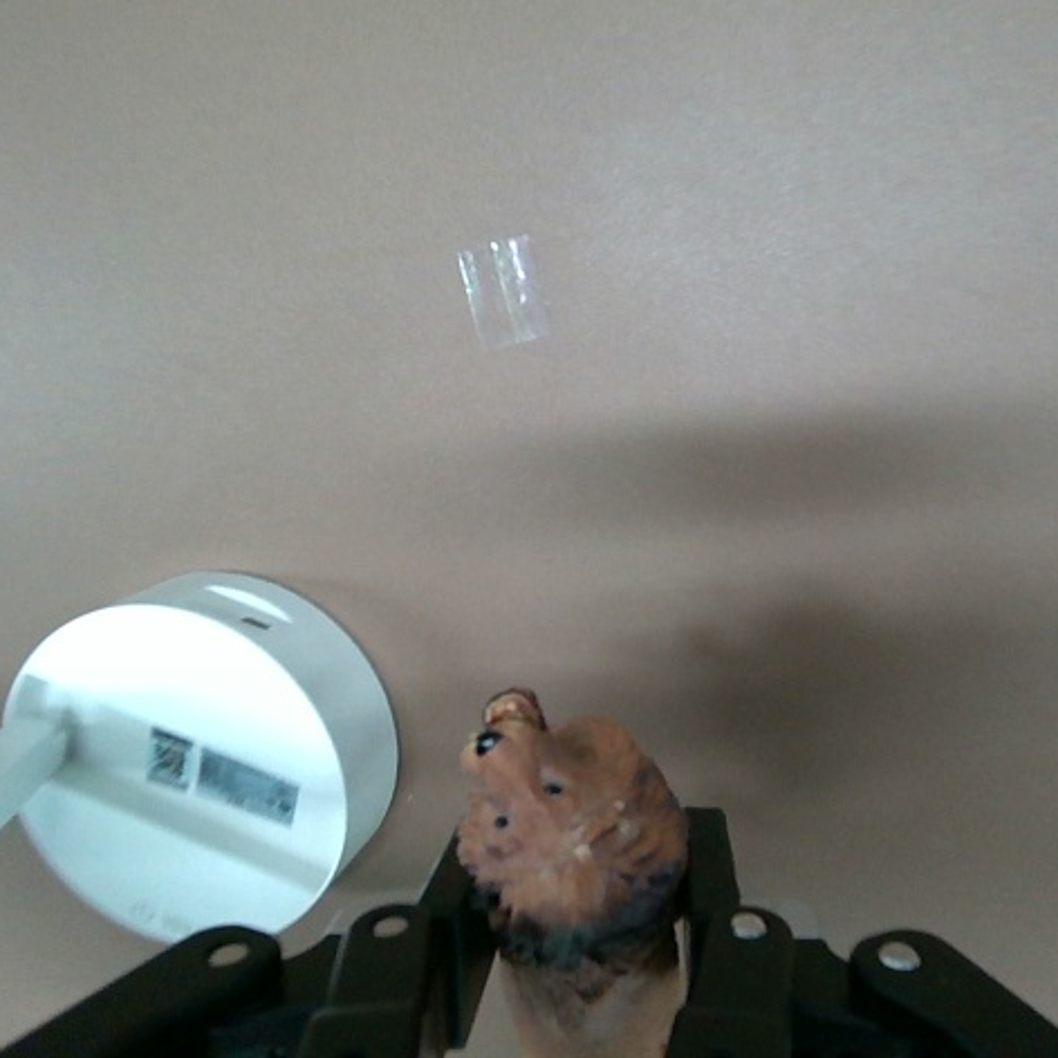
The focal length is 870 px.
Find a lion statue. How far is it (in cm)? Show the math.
Location: (568, 830)
Edges: (468, 871), (683, 877)
Apparent span = √((683 - 468)² + (877 - 871)²) = 215 px
Real span ≈ 3.3 cm
Distance = focal length · real span / apparent span = 870 · 3.3 / 215 = 13.4 cm
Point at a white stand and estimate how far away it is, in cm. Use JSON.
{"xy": [202, 756], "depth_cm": 26.8}
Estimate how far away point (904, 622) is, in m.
0.258
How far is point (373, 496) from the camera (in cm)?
27.4
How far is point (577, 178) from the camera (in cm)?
24.3
